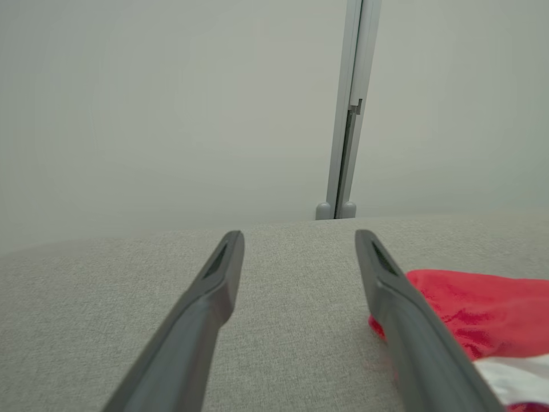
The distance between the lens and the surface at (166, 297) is 27 cm.
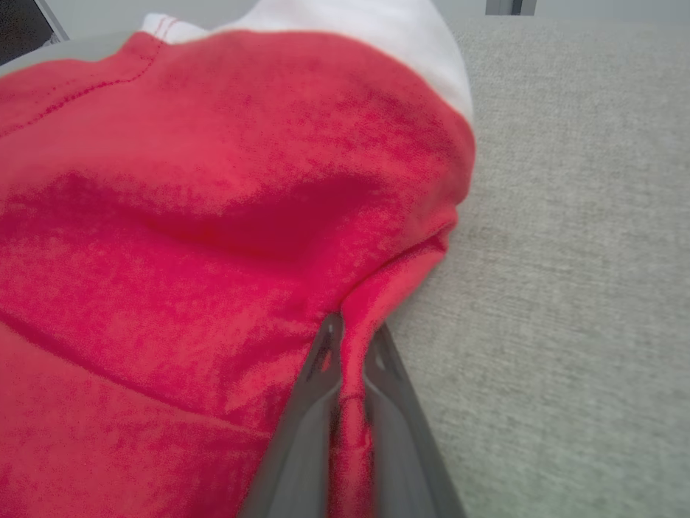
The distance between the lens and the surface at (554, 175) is 13 cm.
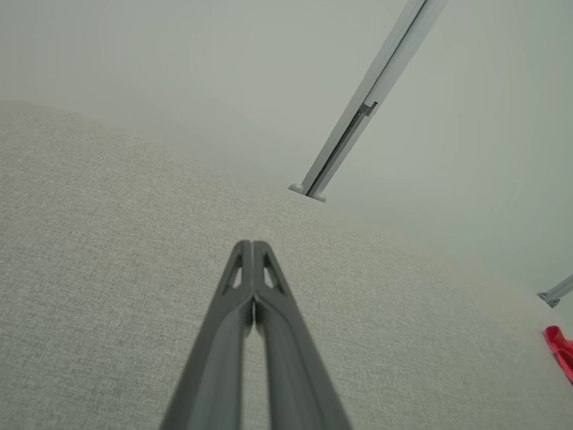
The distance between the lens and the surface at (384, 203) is 89 cm.
